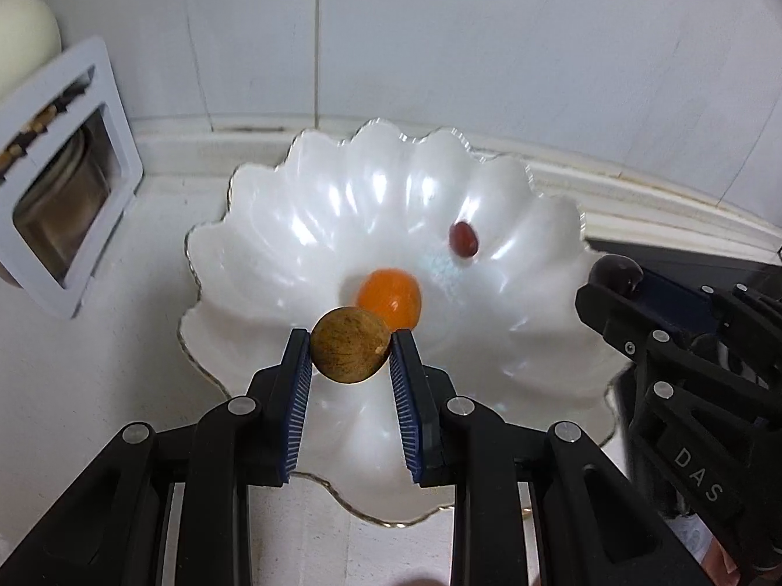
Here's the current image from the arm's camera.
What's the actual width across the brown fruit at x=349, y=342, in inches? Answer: 1 inch.
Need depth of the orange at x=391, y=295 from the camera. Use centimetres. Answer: 21 centimetres.
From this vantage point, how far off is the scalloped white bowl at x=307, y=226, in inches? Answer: 11 inches.
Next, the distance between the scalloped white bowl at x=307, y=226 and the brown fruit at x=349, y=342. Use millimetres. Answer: 168 millimetres.
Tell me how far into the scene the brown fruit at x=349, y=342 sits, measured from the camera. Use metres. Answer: 0.11 metres.
